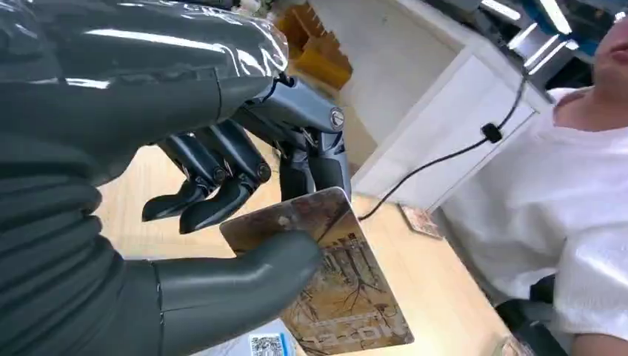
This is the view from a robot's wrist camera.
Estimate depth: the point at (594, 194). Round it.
53 cm

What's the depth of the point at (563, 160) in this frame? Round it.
57 cm

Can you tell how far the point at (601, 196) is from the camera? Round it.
52 cm

